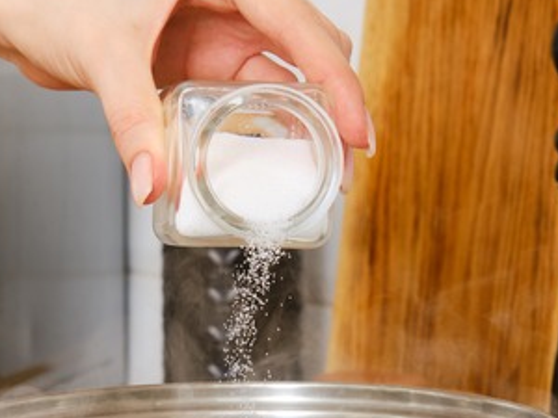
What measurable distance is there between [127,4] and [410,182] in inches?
15.8

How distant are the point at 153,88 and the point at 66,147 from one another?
2.10 feet

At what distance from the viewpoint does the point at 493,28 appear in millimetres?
1105

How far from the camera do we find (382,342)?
1.15 metres

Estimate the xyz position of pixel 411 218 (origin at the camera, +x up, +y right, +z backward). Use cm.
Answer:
(-1, 9, -115)

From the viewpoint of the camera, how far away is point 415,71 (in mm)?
1149

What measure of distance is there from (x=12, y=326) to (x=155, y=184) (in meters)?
0.63

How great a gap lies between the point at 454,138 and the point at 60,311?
1.32ft

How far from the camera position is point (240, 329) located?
116cm

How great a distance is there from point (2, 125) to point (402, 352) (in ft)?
1.20

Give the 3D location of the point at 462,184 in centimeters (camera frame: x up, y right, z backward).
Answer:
(2, 11, -111)

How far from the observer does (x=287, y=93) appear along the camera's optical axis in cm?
76

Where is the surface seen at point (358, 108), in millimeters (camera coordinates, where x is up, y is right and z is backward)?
(46, 36, -809)

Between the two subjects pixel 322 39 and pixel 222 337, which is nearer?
pixel 322 39

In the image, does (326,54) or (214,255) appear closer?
(326,54)

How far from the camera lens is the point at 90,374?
1403mm

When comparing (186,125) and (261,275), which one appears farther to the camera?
(261,275)

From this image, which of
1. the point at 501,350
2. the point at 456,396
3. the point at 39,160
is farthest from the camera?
the point at 39,160

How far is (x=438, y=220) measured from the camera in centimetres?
113

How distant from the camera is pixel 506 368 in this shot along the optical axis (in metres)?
1.06

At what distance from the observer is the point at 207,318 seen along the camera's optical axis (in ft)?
3.97

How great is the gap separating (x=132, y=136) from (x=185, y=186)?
5 centimetres

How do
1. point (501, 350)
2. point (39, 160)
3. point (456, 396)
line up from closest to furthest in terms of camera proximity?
point (456, 396) → point (501, 350) → point (39, 160)
